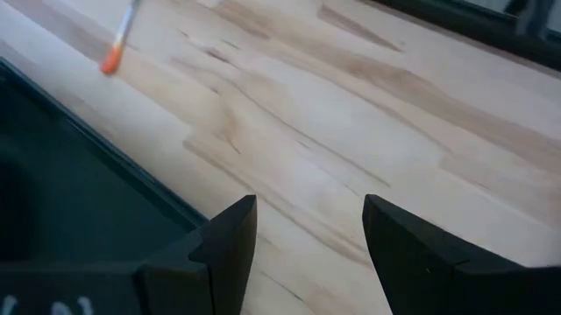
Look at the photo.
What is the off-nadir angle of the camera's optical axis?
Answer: 22°.
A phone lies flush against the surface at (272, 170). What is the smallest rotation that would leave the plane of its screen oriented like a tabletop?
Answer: 0°.
